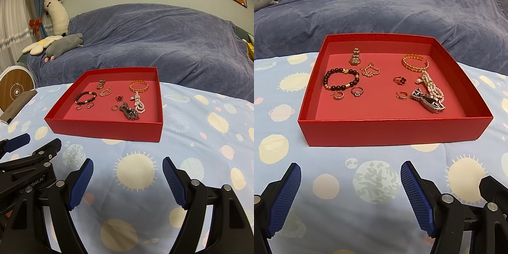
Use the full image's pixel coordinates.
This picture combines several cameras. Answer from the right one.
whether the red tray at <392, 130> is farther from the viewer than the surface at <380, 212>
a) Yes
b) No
a)
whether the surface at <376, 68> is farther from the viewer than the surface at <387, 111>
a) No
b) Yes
b)
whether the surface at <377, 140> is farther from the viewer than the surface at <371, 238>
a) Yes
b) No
a)
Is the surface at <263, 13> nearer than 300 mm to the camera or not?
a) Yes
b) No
b)
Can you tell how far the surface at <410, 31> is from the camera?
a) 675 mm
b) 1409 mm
a)
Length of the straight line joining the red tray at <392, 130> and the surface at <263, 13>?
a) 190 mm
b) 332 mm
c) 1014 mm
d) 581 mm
c)
